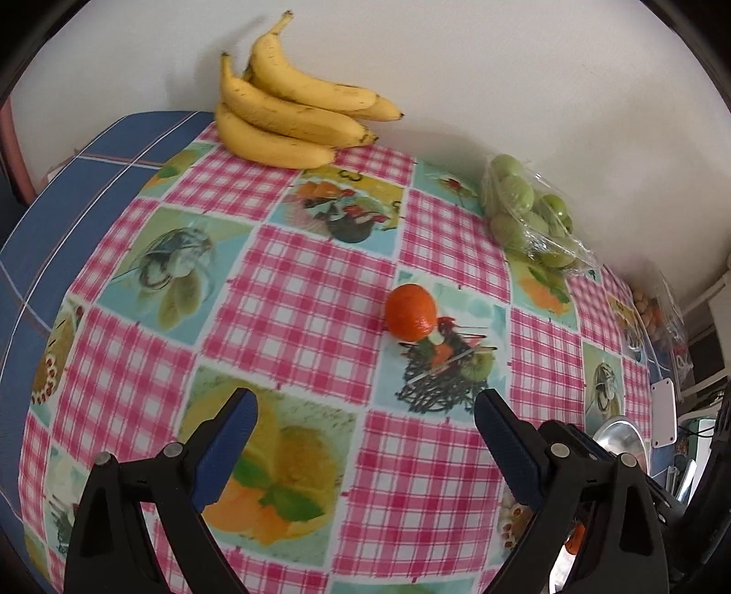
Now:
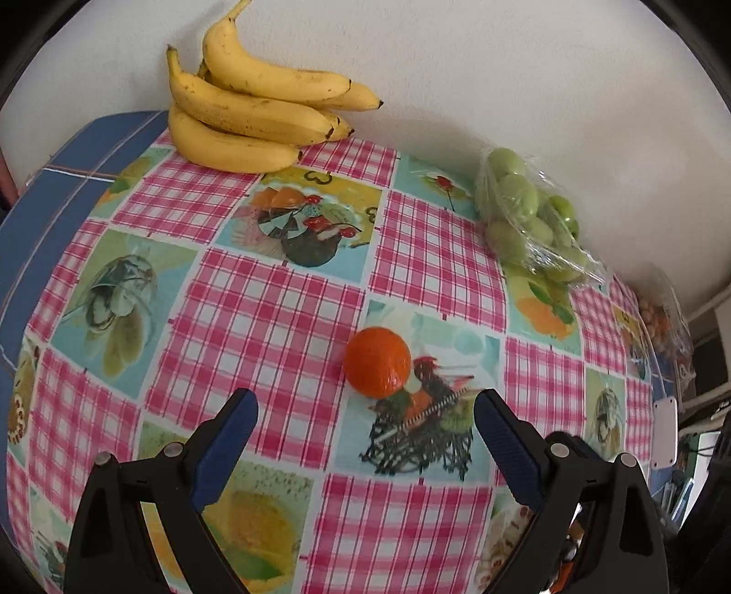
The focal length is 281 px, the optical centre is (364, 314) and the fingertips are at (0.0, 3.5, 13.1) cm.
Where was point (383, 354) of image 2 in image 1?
[417, 303]
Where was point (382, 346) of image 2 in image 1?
[416, 297]
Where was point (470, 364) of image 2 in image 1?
[482, 326]
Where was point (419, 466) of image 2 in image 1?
[445, 407]
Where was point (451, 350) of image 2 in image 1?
[466, 314]
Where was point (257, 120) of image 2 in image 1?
[302, 123]
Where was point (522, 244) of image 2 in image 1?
[522, 232]
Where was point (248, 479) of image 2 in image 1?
[298, 414]
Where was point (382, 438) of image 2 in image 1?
[414, 380]
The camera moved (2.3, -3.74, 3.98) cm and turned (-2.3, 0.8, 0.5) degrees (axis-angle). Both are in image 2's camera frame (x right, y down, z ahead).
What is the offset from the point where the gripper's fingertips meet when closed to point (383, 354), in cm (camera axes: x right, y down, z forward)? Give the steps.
Match in image 1: (417, 303)
Lens distortion: small
Without the rotation = (417, 303) rotated by (2.3, -0.8, -0.5) degrees = (413, 291)
Disparity in y = 291 - 354 = -63 px
Pixels from centre = 291 - 314 = -23 px
Depth = (focal length × move down - pixels from centre × move ahead) / disparity = (281 × (-3.74) - (-23) × 3.98) / (-63) = (-1050.94 - (-91.54)) / (-63) = -959.4 / (-63) = 15.2 cm
Right of the camera = (x - centre x) × depth / focal length = (383 - 364) × 15.2 / 281 = 1.0 cm
Down from the camera = (y - centre y) × depth / focal length = (354 - 314) × 15.2 / 281 = 2.2 cm
Offset = (right, down, depth) - fingertips = (1.0, 2.2, 15.2) - (0.0, 3.5, 13.1) = (1.0, -1.3, 2.1) cm
Between the fingers? no
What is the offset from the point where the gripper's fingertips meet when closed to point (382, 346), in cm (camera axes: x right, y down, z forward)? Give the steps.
Match in image 1: (416, 297)
Lens distortion: small
Without the rotation = (416, 297) rotated by (2.3, -0.8, -0.5) degrees = (412, 285)
Disparity in y = 285 - 346 = -61 px
Pixels from centre = 285 - 314 = -29 px
Depth = (focal length × move down - pixels from centre × move ahead) / disparity = (281 × (-3.74) - (-29) × 3.98) / (-61) = (-1050.94 - (-115.42)) / (-61) = -935.52 / (-61) = 15.3 cm
Right of the camera = (x - centre x) × depth / focal length = (382 - 364) × 15.3 / 281 = 1.0 cm
Down from the camera = (y - centre y) × depth / focal length = (346 - 314) × 15.3 / 281 = 1.7 cm
Offset = (right, down, depth) - fingertips = (1.0, 1.7, 15.3) - (0.0, 3.5, 13.1) = (1.0, -1.8, 2.2) cm
Between the fingers? no
